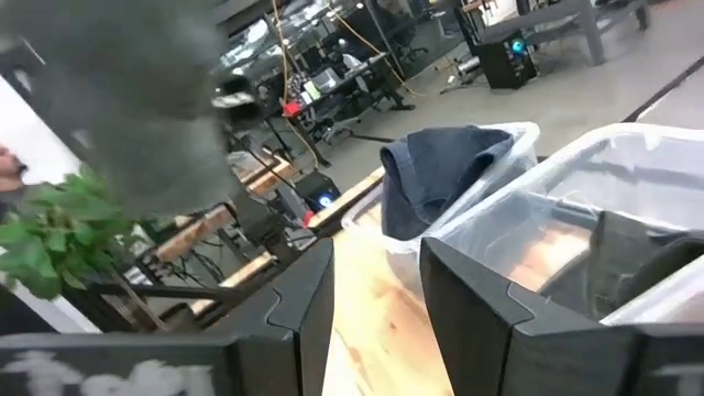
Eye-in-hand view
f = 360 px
[request] Distance from the jaw tips to the blue hat at (441, 165) along the approach axis?
[A] 64 inches
[B] 16 inches
[C] 32 inches
[D] 130 inches
[reply] [B]
[request] do i go right to grab the blue hat at (441, 165)?
[A] Yes
[B] No
[reply] [A]
